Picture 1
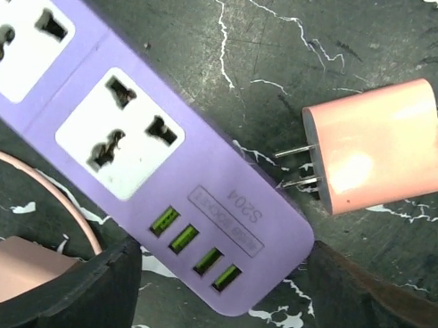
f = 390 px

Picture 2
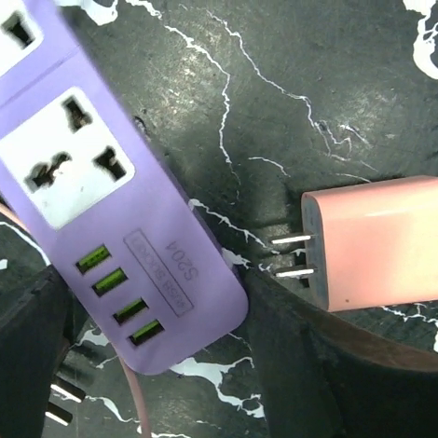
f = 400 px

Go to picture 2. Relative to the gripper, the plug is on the right.
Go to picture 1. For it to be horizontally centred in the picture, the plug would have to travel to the left.
